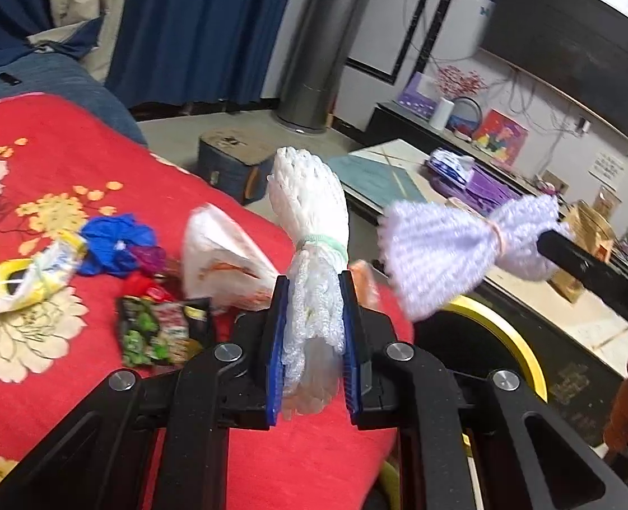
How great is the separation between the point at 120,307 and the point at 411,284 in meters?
0.188

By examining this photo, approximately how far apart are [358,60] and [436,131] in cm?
91.8

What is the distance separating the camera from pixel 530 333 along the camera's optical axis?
28.81 inches

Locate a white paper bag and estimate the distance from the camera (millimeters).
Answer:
(221, 258), 241 millimeters

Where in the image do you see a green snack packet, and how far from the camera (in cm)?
[159, 331], 20.9 cm

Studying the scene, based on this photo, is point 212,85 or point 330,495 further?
point 212,85

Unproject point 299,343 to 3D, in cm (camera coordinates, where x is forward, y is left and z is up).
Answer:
(9.3, 0.4, -2.4)

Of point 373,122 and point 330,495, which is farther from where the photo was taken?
point 373,122

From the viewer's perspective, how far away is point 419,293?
17.2cm

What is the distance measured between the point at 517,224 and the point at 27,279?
0.349 meters

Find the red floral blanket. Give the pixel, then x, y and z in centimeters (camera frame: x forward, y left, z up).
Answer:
(30, 152), at (31.7, 36.5, 11.5)

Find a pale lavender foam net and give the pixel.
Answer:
[450,247]

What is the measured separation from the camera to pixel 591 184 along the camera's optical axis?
163.4 centimetres

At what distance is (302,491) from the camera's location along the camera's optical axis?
185 millimetres

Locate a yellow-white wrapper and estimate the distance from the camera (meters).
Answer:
(30, 278), 0.196 meters

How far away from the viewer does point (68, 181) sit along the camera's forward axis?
1.023ft

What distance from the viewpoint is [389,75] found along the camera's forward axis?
2.175m

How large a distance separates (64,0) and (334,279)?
157.8 cm

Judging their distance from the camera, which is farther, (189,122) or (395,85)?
(395,85)

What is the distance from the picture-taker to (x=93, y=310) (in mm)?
229

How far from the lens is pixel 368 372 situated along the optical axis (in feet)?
0.252

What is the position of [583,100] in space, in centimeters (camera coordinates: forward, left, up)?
(142.8, -162.0, 84.0)
